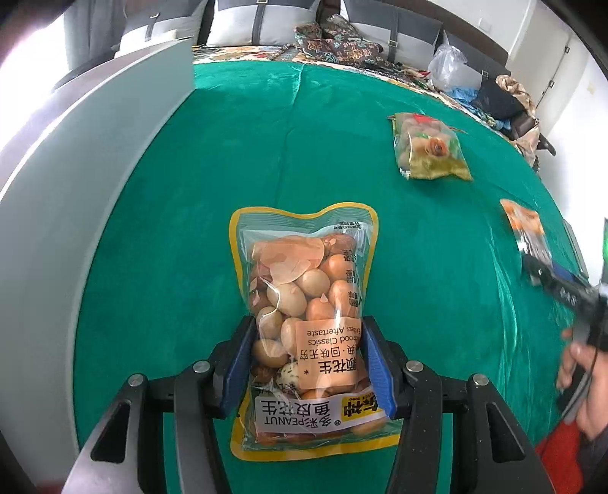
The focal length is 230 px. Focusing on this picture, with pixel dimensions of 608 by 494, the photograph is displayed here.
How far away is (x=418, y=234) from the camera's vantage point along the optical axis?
0.592 ft

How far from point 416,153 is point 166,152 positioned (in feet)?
0.816

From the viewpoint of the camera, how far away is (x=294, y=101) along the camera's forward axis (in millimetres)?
270

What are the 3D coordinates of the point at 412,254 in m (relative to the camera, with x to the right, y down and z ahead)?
(0.082, -0.005, 0.170)

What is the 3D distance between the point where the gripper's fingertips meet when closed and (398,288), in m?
0.069

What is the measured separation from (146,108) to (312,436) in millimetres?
310

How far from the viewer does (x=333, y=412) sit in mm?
80

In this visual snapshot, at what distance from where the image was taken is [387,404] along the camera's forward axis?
0.209 feet

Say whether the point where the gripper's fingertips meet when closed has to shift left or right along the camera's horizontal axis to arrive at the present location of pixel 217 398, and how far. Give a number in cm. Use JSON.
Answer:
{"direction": "left", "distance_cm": 2.8}

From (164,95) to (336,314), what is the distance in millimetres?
313

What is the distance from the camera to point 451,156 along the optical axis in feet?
0.599

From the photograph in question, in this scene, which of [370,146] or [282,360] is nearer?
[282,360]

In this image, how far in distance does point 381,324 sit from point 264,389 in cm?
8.4

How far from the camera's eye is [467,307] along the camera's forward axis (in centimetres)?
15.4

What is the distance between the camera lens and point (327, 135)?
23.3 cm

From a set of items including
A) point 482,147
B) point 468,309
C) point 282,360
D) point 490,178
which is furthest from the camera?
point 482,147

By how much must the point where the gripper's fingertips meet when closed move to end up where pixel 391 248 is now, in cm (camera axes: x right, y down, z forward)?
(6.4, -4.4, 3.8)

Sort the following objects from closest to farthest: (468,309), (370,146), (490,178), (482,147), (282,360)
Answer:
(282,360)
(468,309)
(370,146)
(490,178)
(482,147)

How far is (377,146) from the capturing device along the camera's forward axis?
23.8 cm

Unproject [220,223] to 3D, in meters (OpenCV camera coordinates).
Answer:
(-0.061, -0.027, 0.157)

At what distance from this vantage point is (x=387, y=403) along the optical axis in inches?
2.51

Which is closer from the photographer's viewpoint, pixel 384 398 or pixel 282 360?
pixel 384 398

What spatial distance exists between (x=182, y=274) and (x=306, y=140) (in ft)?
0.585

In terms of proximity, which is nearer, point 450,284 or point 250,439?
point 250,439

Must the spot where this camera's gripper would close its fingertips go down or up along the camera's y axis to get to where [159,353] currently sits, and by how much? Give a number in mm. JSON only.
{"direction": "down", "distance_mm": 19}

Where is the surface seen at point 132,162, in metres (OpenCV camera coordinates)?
(-0.176, -0.099, 0.172)

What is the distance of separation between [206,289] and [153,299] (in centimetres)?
3.7
